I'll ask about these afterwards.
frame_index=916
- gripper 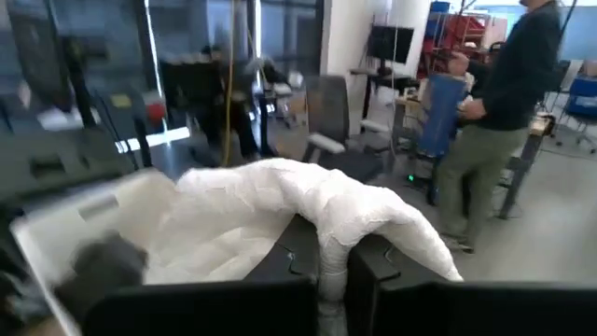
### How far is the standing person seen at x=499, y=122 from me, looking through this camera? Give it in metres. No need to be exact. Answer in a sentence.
From where the picture was taken, the standing person seen at x=499, y=122 is about 1.5m away.

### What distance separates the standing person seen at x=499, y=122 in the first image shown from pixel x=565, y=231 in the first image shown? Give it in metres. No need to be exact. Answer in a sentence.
The actual distance between the standing person seen at x=499, y=122 in the first image shown and pixel x=565, y=231 in the first image shown is close to 1.8m.

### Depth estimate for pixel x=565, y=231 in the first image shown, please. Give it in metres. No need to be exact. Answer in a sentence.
Pixel x=565, y=231 in the first image shown sits 2.6m from the camera.

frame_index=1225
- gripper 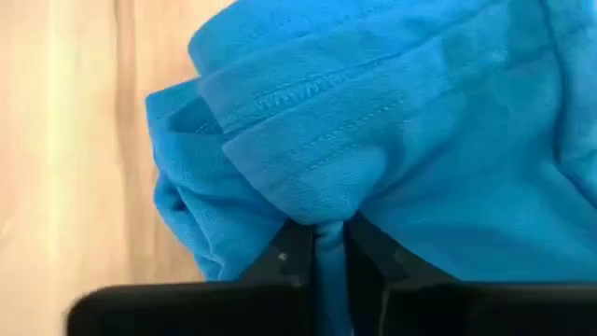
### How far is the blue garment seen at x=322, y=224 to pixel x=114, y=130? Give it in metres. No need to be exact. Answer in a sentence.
As the crow flies, the blue garment seen at x=322, y=224 to pixel x=114, y=130 is 0.1m.

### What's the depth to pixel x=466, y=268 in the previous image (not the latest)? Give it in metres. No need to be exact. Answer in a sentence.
Judging by eye, pixel x=466, y=268 in the previous image (not the latest) is 2.2m from the camera.

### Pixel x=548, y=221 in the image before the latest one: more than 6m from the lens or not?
No

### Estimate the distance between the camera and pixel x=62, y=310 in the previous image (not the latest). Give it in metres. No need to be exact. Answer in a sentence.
From the lens, pixel x=62, y=310 in the previous image (not the latest) is about 0.5m away.

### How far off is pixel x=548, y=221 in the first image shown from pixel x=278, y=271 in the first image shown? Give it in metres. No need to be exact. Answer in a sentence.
Pixel x=278, y=271 in the first image shown and pixel x=548, y=221 in the first image shown are 3.5m apart.

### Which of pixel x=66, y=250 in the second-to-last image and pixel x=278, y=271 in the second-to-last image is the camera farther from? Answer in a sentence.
When pixel x=66, y=250 in the second-to-last image and pixel x=278, y=271 in the second-to-last image are compared by camera distance, the farther is pixel x=66, y=250 in the second-to-last image.

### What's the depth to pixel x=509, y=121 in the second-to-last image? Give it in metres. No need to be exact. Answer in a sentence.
The z-distance from the camera to pixel x=509, y=121 in the second-to-last image is 1.5m.

